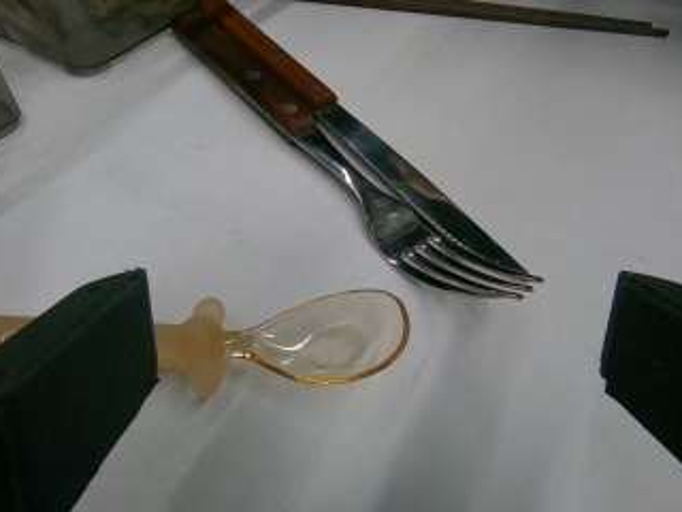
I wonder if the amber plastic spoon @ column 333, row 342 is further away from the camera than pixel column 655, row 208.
no
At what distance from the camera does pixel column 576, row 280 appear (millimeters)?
165 mm.
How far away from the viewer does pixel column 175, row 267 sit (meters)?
It's about 0.147 m away.
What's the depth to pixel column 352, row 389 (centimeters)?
13.1 cm, roughly.
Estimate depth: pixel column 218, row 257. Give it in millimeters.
Approximately 152 mm.
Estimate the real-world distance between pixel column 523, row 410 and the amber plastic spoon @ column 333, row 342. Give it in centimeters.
It's about 5.8 cm.
